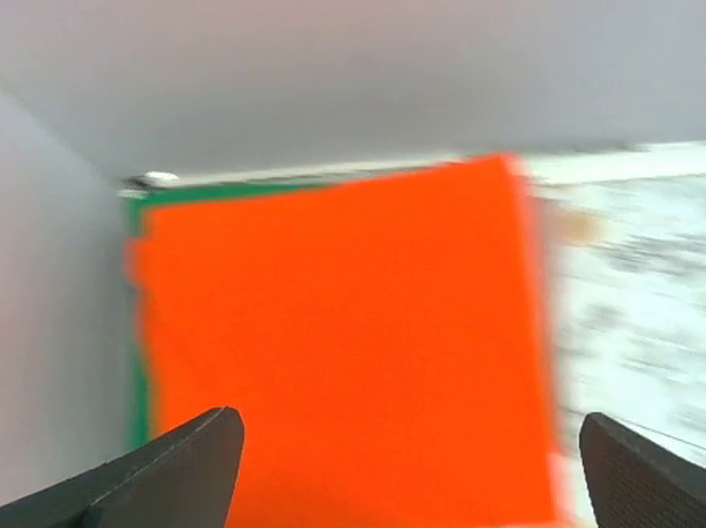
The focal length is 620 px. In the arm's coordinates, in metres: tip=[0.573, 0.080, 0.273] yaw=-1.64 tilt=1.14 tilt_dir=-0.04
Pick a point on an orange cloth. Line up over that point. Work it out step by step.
Orange cloth: at (362, 314)
Going straight down, the gripper lands at: (431, 473)
Error right in the image ≈ -0.040 m
Error up in the image ≈ 0.090 m
Image right, in the arm's axes = (cos(yaw), sin(yaw)) = (cos(-1.64), sin(-1.64)) = (-0.069, -0.998)
Image up, in the arm's axes = (-sin(yaw), cos(yaw)) = (0.998, -0.069)
Move = error right × image right + error up × image up = -0.040 × (-0.069, -0.998) + 0.090 × (0.998, -0.069) = (0.093, 0.034) m
Target = tip + move = (0.573, 0.080) + (0.093, 0.034) = (0.666, 0.114) m
Length of the move = √(0.093² + 0.034²) = 0.099 m
Lined up before the move (within 0.02 m)? 0.099 ≥ 0.02, so no
